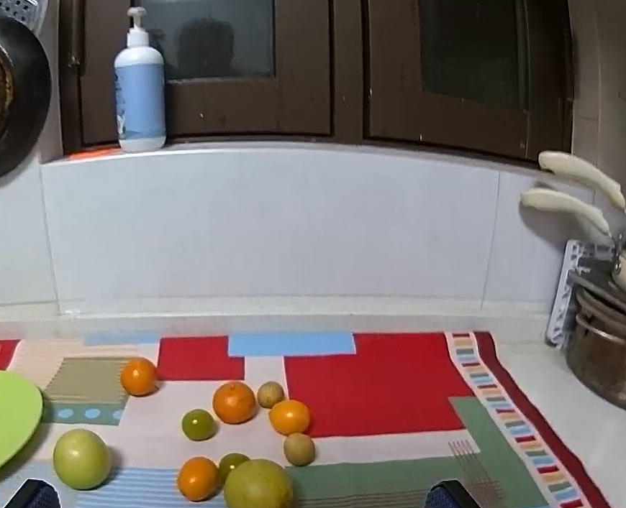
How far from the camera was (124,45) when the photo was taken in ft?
1.684

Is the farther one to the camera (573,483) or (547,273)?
(547,273)

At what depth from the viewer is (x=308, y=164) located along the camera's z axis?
52.6 cm

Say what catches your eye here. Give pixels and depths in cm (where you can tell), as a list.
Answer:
- dark wooden window (308,1)
- white countertop (617,475)
- steel pot (621,356): 45.3 cm

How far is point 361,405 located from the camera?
438 mm

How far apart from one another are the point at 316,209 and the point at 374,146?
0.449 feet

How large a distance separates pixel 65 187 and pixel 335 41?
397 millimetres

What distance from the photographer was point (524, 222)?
23.11 inches

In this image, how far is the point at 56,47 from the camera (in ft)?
1.576

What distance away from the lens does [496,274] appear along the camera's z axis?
23.71 inches

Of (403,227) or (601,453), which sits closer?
(601,453)

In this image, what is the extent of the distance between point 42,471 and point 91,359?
0.206 m

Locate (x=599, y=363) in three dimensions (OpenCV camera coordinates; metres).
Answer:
(0.379, 0.115, 0.479)

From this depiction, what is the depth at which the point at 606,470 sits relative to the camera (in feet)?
1.126

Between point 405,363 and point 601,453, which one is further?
point 405,363

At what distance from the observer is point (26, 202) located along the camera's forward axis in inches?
18.89

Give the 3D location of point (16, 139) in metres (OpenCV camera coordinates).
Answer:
(-0.340, -0.157, 0.434)

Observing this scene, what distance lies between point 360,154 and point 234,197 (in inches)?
6.32
